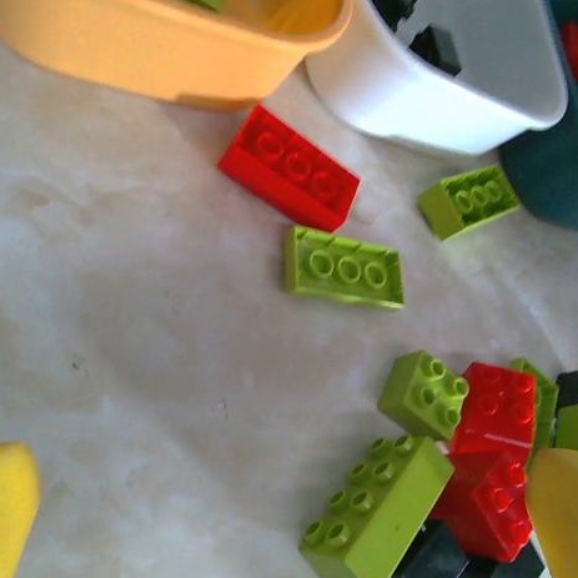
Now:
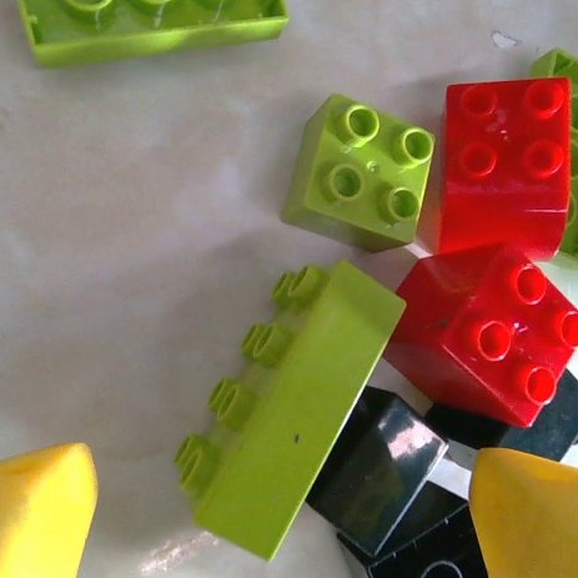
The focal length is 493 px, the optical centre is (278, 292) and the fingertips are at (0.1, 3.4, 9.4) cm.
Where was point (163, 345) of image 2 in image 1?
[304, 461]
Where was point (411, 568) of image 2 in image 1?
out of view
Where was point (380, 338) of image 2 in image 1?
[440, 485]
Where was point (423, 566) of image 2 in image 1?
out of view
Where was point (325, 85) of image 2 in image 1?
[409, 341]
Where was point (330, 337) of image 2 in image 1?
[418, 477]
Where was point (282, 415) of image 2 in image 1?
[390, 513]
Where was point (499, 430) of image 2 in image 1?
[493, 564]
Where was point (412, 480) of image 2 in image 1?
[450, 575]
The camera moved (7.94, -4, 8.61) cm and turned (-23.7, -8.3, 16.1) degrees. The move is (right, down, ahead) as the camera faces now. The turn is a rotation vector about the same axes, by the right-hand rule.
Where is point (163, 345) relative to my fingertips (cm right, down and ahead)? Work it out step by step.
In image 1: (304, 461)
Lens distortion: small
Without the rotation = (304, 461) rotated by (23.7, 8.3, -16.1) degrees = (391, 231)
Shift in x = 391 - 163 = 228 px
Pixels from centre = 391 - 278 = 113 px
Depth = (focal length * move right - pixels from centre * move ahead) / shift = (493 * 7.94 - 113 * 8.61) / 228 = (3914.42 - 972.93) / 228 = 2941.49 / 228 = 12.9 cm
Right of the camera = (x - centre x) * depth / focal length = (163 - 278) * 12.9 / 493 = -3.0 cm
Down from the camera = (y - centre y) * depth / focal length = (345 - 292) * 12.9 / 493 = 1.4 cm
Offset = (right, down, depth) - fingertips = (-3.0, 1.4, 12.9) - (0.1, 3.4, 9.4) = (-3.1, -2.0, 3.5) cm
Between the fingers? no
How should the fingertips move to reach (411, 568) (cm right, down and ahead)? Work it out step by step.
In image 1: out of view, so can't triangulate
Depth ≈ 12.0 cm
Right of the camera = (x - centre x) * depth / focal length = (411 - 278) * 12.0 / 493 = 3.2 cm
Down from the camera = (y - centre y) * depth / focal length = (568 - 292) * 12.0 / 493 = 6.7 cm
Offset = (right, down, depth) - fingertips = (3.2, 6.7, 12.0) - (0.1, 3.4, 9.4) = (3.1, 3.3, 2.6) cm
Between the fingers? no
